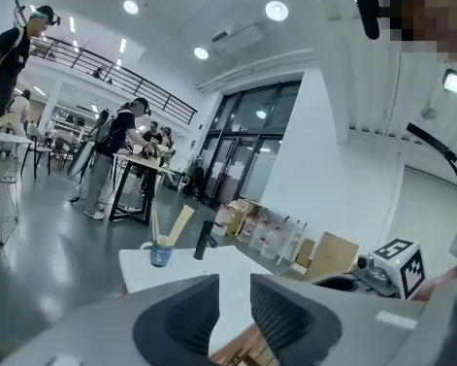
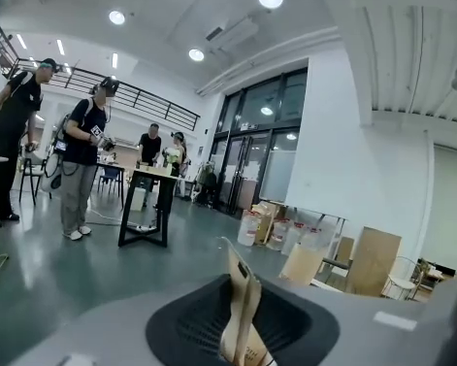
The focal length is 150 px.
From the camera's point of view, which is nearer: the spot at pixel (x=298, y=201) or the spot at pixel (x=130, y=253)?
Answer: the spot at pixel (x=130, y=253)
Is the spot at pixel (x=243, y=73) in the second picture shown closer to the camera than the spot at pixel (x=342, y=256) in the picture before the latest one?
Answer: no
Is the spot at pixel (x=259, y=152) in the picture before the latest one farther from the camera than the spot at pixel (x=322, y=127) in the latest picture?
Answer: yes
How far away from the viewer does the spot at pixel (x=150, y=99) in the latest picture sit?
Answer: 16.6 feet
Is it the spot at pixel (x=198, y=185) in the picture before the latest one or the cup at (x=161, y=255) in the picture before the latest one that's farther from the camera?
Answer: the spot at pixel (x=198, y=185) in the picture before the latest one
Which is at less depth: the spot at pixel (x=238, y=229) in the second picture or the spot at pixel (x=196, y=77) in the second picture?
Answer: the spot at pixel (x=238, y=229) in the second picture
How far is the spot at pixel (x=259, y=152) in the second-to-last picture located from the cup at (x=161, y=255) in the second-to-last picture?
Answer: 13.0 feet
